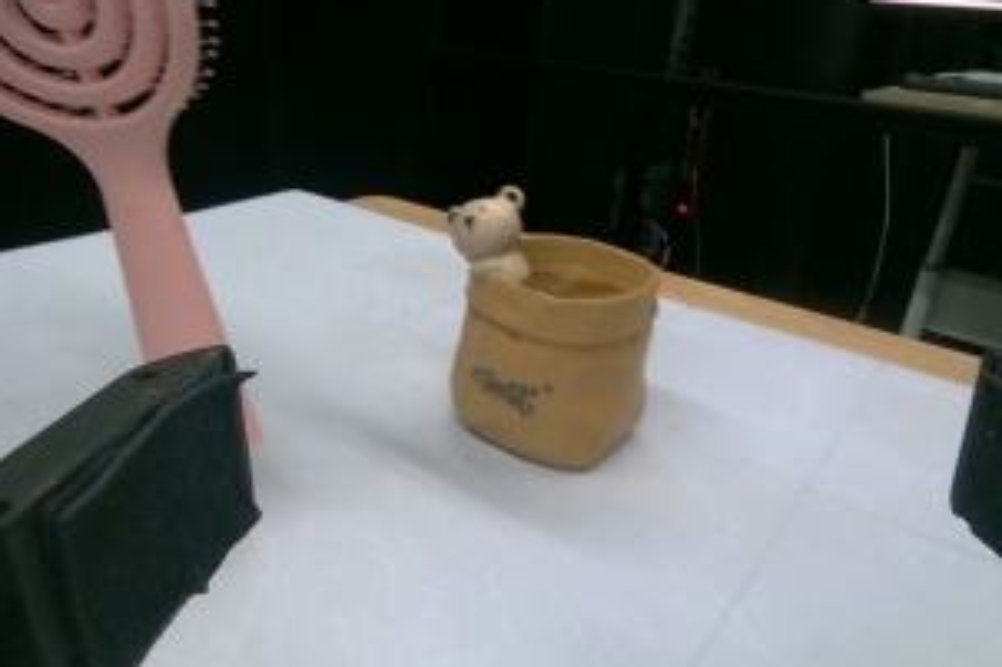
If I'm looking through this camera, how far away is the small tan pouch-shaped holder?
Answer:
267 millimetres
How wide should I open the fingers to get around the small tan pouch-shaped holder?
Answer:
74 millimetres
